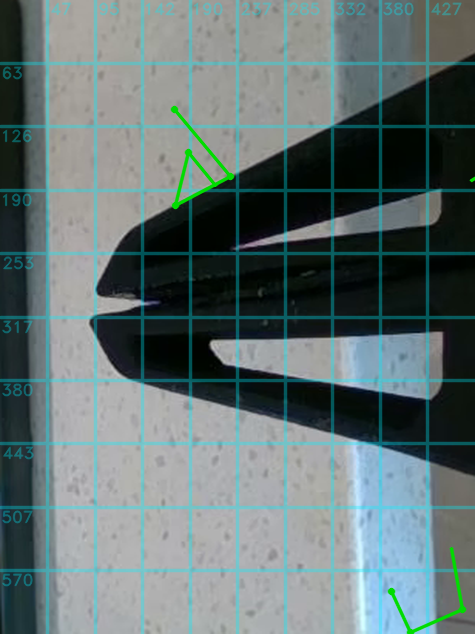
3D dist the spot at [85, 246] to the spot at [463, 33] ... 94.9 cm
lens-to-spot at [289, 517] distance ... 30.1 cm
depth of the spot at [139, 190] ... 34.2 cm
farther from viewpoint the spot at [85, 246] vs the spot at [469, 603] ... The spot at [469, 603]
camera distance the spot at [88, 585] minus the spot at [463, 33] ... -83.9 cm
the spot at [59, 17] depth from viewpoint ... 37.0 cm
